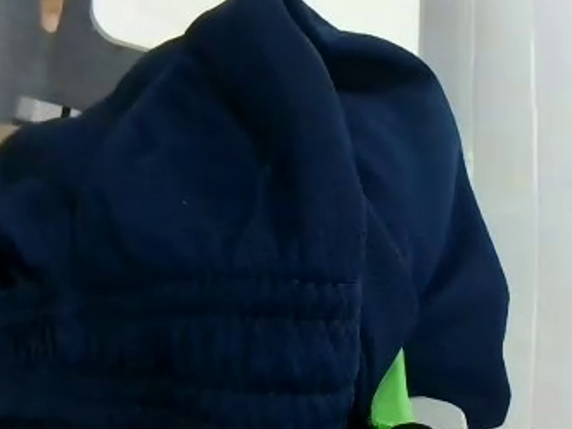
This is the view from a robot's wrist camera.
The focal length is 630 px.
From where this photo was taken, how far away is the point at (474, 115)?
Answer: About 161.4 cm.
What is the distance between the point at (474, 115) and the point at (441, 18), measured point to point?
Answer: About 35.7 cm.
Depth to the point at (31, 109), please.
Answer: About 156.6 cm.
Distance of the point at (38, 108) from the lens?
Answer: About 157.4 cm.
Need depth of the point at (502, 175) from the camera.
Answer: About 151.2 cm.
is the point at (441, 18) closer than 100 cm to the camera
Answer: No.
